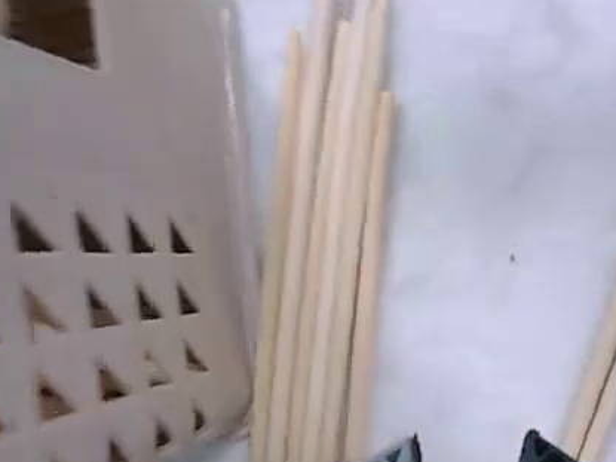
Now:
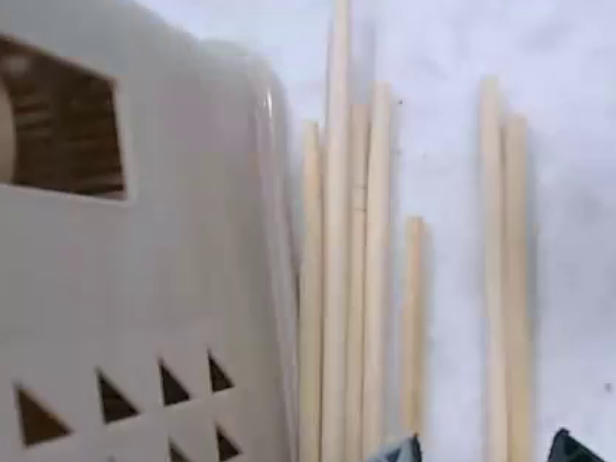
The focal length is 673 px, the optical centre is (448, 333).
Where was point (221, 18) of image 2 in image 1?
out of view
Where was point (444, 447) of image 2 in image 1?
[377, 318]
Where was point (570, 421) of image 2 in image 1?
[483, 287]
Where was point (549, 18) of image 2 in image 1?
out of view
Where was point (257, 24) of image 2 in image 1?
out of view
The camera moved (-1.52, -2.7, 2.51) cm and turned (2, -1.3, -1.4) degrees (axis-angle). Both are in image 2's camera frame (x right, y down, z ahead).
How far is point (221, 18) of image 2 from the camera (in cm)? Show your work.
Same point in image 1: out of view, so can't triangulate
Depth by eye ≈ 17.4 cm
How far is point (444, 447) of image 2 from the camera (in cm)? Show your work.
Same point in image 1: (377, 318)
Lens distortion: small
Corrected for the turn = (377, 318) rotated by (-2, 1.3, 1.4) degrees = (393, 340)
Shift in y = 340 - 447 = -107 px
Pixels from centre = 340 - 333 = 7 px
Depth = (focal length · move down - pixels from centre · move ahead) / shift = (673 · (-2.7) - 7 · 2.51) / (-107) = (-1817.1 - 17.57) / (-107) = -1834.67 / (-107) = 17.1 cm
